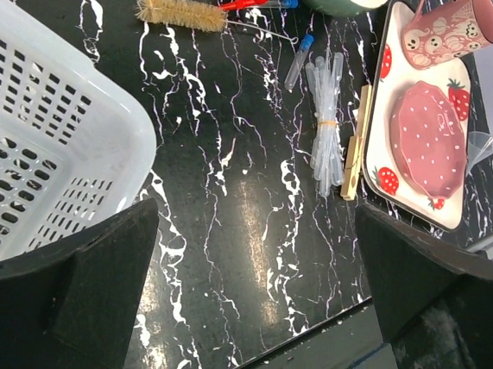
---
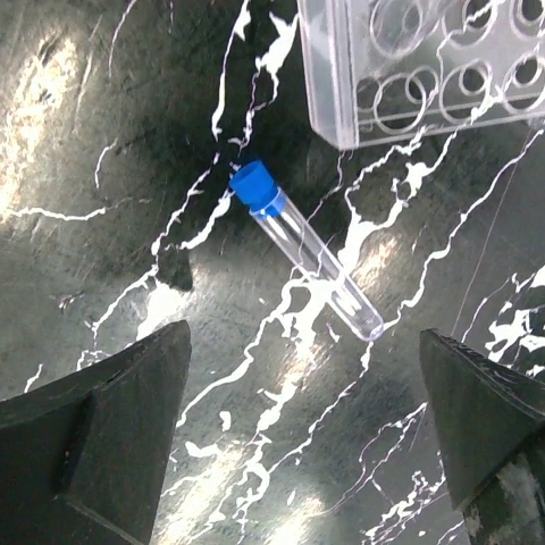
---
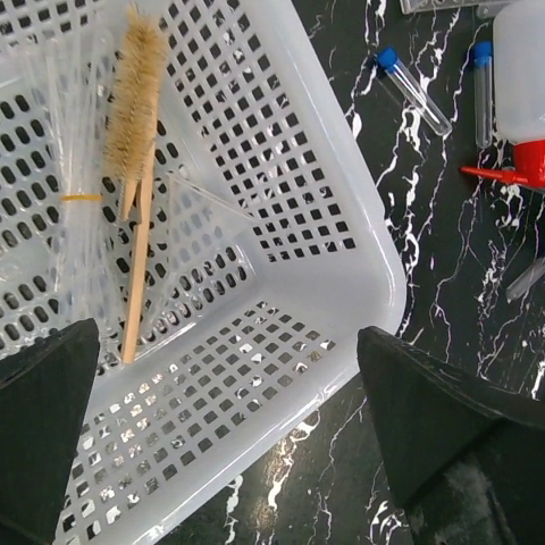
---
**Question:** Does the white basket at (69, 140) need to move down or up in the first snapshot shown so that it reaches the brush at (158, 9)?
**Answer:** up

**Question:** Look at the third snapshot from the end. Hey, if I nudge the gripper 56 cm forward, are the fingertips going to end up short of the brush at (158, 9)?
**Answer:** no

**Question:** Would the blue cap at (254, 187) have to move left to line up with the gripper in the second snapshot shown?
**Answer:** no

